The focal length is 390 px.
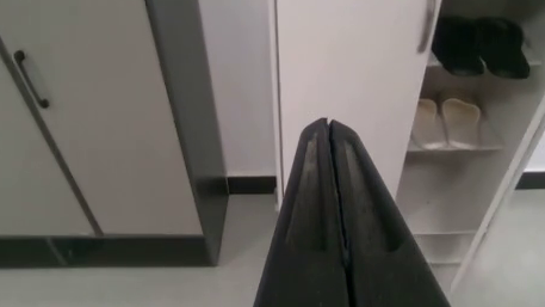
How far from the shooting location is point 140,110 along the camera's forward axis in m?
0.71

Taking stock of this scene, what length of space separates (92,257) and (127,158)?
1.348 feet

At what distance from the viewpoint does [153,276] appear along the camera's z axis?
3.371 ft

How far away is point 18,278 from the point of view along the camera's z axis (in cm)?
104.6

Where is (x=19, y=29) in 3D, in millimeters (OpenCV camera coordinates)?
(-391, -193, 624)

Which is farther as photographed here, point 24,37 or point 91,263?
point 91,263

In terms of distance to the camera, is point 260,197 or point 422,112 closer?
point 422,112

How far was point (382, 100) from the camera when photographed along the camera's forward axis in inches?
26.32

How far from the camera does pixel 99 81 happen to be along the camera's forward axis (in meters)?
0.68

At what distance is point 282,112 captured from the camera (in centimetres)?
69.5

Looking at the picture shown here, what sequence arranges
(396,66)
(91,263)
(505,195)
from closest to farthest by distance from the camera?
(396,66), (505,195), (91,263)

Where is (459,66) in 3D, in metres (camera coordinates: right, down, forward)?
(0.335, -0.155, 0.669)

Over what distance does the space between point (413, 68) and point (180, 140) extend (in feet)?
1.46

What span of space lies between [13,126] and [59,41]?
22.1 cm

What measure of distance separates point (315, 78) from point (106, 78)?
0.35 m

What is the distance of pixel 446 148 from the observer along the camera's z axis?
815 mm

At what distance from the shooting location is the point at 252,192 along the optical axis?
1.21 m

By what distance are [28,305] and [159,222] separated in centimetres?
41.0

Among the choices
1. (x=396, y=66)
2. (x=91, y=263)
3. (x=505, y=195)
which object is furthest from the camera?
(x=91, y=263)

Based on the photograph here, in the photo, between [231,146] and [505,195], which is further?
[231,146]

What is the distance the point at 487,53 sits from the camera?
689 mm

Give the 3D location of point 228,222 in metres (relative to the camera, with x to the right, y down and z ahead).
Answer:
(-0.124, 0.199, 1.134)

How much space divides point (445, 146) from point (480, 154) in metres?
0.19
